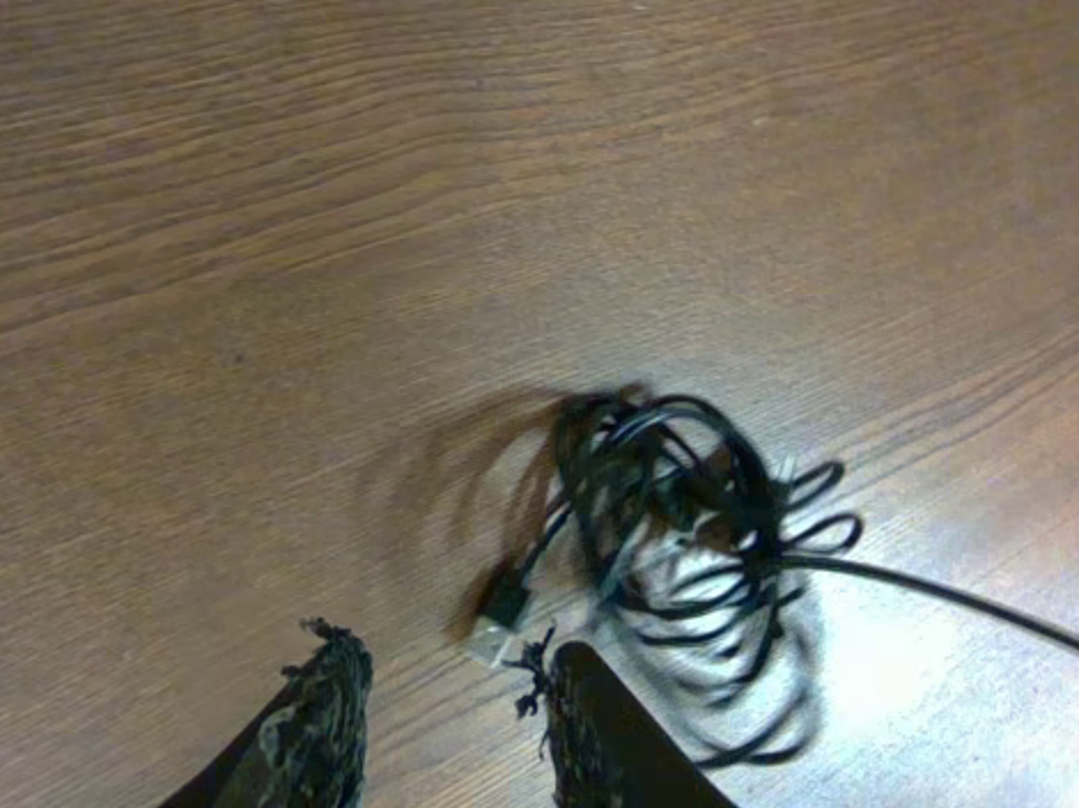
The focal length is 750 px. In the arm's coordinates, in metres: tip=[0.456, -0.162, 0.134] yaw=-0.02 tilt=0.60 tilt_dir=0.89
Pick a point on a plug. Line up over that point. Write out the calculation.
Plug: pixel (506, 597)
Going straight down, the gripper lands at: (287, 526)
Offset right in the picture ≈ 0.075 m
Offset up in the picture ≈ -0.029 m
Picture right, in the arm's axes = (cos(yaw), sin(yaw)) = (cos(-0.02), sin(-0.02)) = (1.000, -0.020)
Picture up, in the arm's axes = (-sin(yaw), cos(yaw)) = (0.020, 1.000)
Move = offset right × picture right + offset up × picture up = 0.075 × (1.000, -0.020) + (-0.029) × (0.020, 1.000) = (0.074, -0.031) m
New position = tip + move = (0.456, -0.162) + (0.074, -0.031) = (0.530, -0.193) m
Distance to move = √(0.074² + (-0.031)²) = 0.080 m
Lined up before moving (within 0.02 m)? 0.080 ≥ 0.02, so no
